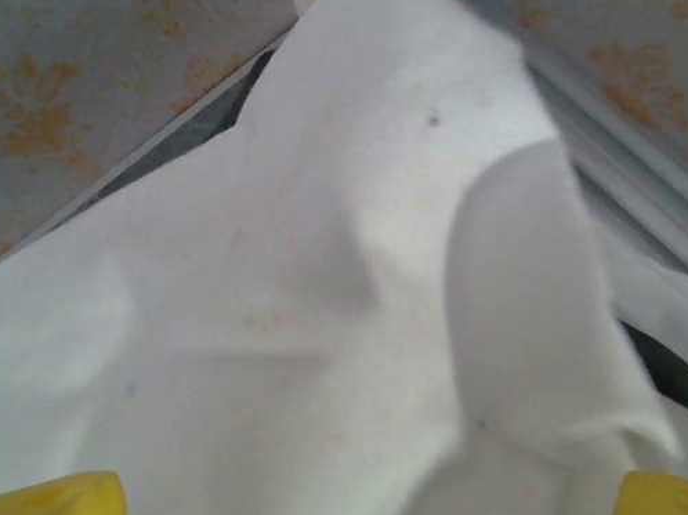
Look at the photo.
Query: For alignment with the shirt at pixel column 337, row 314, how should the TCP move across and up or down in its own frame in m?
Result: Jog 0.008 m to the left and 0.011 m up.
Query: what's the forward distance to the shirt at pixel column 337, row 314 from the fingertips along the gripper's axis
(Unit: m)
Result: That'd be 0.047 m.
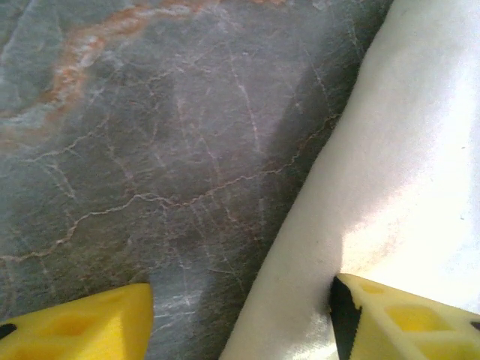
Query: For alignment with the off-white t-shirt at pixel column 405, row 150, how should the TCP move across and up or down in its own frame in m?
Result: Jog 0.055 m to the right and 0.038 m up.
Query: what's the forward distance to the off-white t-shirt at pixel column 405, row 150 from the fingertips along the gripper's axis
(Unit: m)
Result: That'd be 0.025 m.
